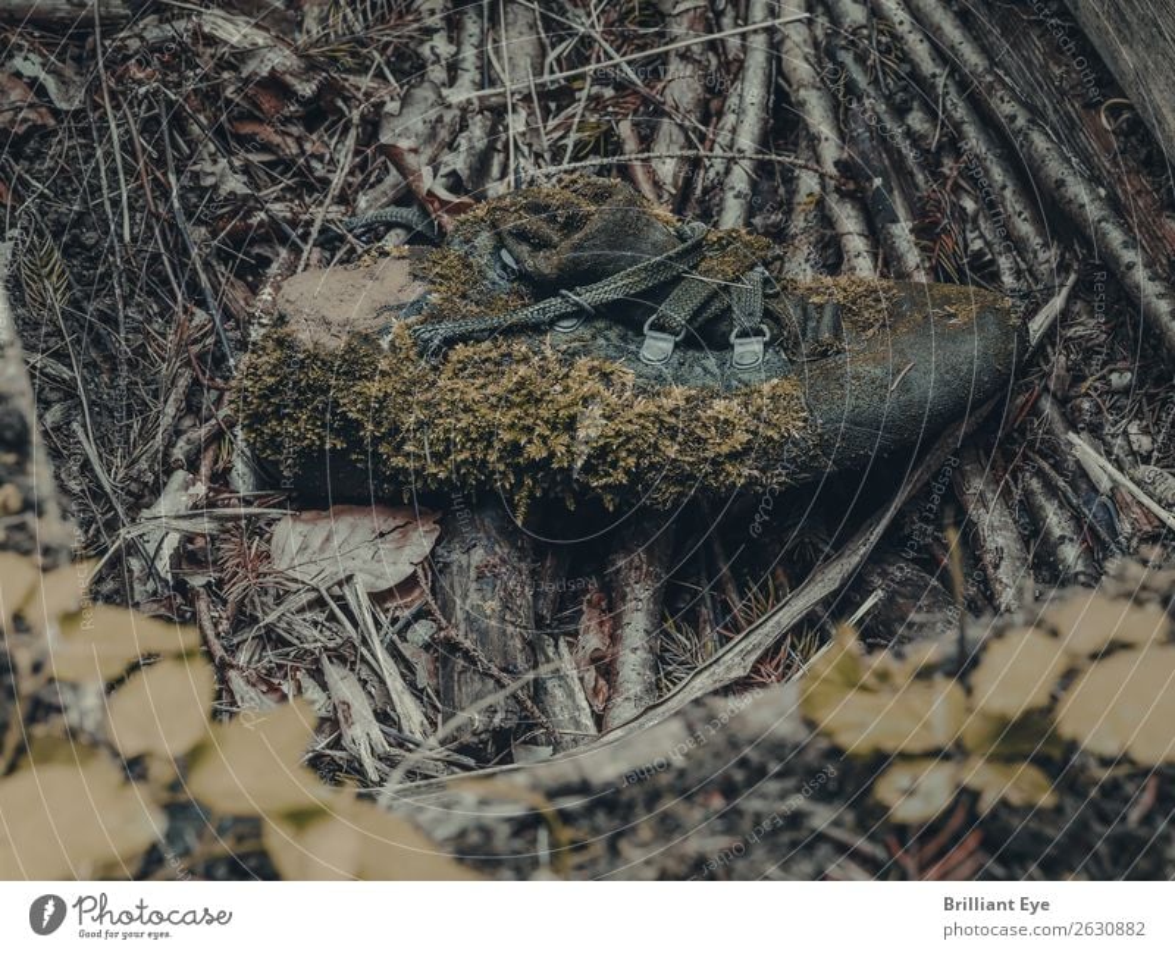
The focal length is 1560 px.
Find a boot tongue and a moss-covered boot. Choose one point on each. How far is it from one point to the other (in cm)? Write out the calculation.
Boot tongue: at (579, 234), depth ≈ 60.9 cm
Moss-covered boot: at (610, 361), depth ≈ 58.9 cm
Offset across the image ≈ 5.3 cm
Depth offset = 60.9 − 58.9 = 2.0 cm
Total distance = √(offset across the image² + depth offset²) = √(5.3² + 2.0²) = 5.7 cm
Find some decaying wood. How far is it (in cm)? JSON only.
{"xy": [485, 613], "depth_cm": 57.6}
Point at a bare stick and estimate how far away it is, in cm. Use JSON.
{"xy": [636, 617], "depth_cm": 57.8}
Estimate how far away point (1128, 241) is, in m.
0.604
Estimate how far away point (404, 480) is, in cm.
59.2
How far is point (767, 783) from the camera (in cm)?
52.0
